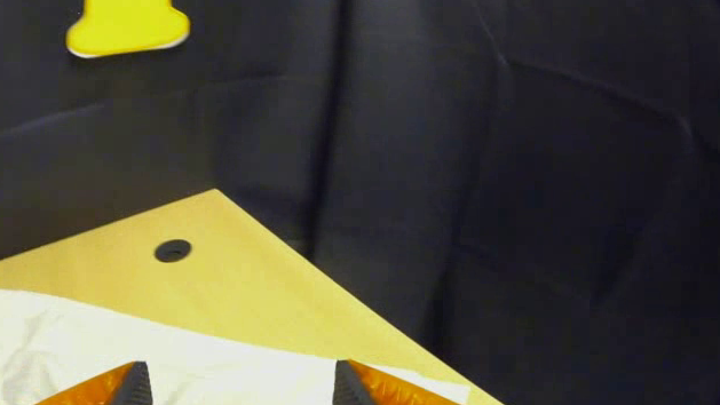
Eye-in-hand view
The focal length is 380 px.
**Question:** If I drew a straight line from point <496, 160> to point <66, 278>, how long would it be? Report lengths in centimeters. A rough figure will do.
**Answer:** About 70 cm.

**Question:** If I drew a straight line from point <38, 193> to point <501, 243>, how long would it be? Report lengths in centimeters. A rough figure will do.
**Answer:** About 76 cm.

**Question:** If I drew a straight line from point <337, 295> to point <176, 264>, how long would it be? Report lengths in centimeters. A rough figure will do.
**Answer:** About 22 cm.

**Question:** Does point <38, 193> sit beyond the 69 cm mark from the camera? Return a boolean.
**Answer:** False

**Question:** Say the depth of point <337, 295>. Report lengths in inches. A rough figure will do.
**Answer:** About 17 in.

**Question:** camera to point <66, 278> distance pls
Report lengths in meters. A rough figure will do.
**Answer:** About 0.37 m.

